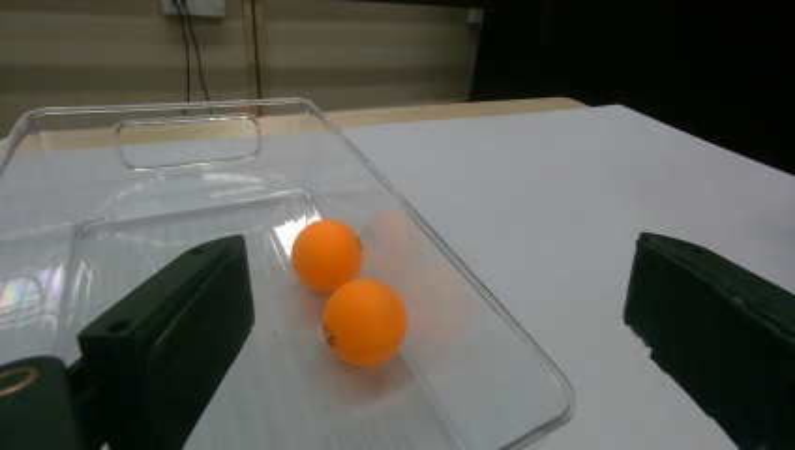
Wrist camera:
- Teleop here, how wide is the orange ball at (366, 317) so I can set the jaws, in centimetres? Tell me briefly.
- A gripper closing on the orange ball at (366, 317) needs an opening of about 3.8 cm.
